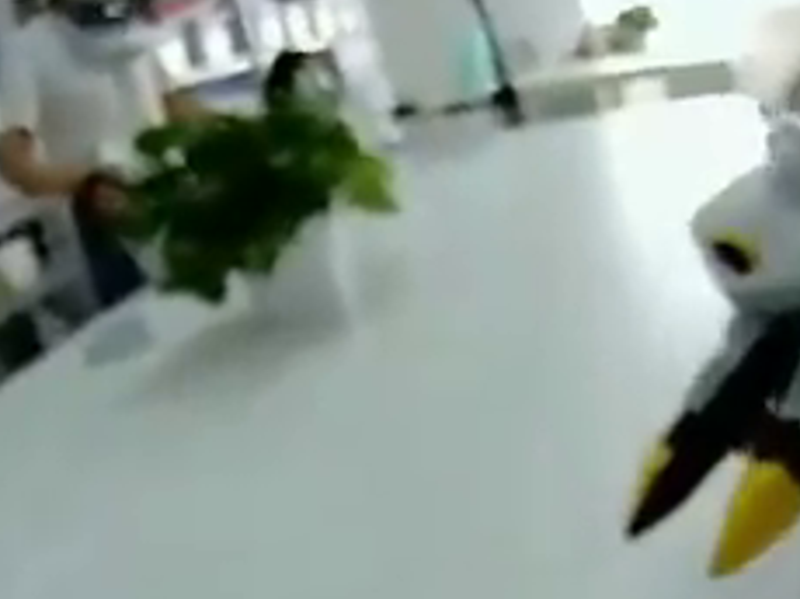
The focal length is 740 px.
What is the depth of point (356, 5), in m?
4.363
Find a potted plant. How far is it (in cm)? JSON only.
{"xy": [238, 189], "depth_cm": 82.7}
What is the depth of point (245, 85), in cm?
348.1
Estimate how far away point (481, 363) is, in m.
0.688
